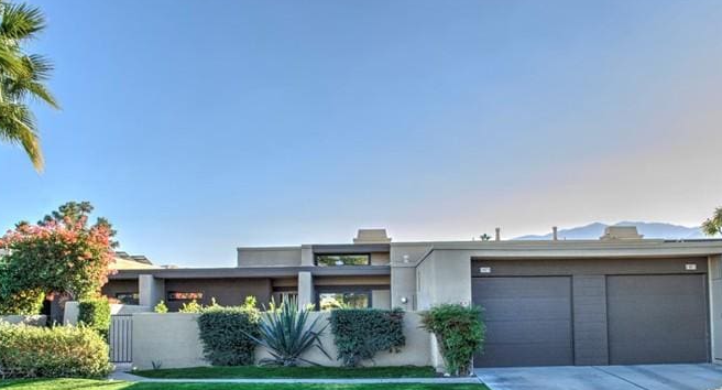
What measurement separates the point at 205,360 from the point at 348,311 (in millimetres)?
3722

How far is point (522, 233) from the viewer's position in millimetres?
37095

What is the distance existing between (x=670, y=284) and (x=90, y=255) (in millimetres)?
15008

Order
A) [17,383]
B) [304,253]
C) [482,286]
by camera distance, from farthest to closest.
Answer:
[304,253]
[482,286]
[17,383]

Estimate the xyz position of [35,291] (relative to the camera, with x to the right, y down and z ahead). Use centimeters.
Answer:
(-862, 257, 1769)

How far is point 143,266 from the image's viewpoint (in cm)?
3008

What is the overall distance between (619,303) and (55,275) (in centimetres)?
1439

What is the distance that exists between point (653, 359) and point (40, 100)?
48.6 ft

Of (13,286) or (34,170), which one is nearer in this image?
(34,170)

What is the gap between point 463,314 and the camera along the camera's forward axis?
13.4 m

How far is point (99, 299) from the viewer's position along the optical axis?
56.7 ft

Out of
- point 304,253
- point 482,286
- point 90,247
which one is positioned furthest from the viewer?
point 304,253

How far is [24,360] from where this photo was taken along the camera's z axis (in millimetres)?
13682

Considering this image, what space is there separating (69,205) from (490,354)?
43.2m

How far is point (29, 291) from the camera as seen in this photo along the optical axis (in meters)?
17.6

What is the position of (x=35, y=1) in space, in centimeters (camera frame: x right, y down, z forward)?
(-668, -398, 1378)

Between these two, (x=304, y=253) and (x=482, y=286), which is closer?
(x=482, y=286)

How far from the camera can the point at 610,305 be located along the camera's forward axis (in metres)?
15.2

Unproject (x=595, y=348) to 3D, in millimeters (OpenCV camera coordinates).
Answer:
(5531, 3609, 15021)

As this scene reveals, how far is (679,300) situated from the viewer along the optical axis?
1524cm

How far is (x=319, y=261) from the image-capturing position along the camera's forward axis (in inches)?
1338

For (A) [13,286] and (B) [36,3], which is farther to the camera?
(A) [13,286]

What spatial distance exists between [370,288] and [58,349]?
15.8 metres
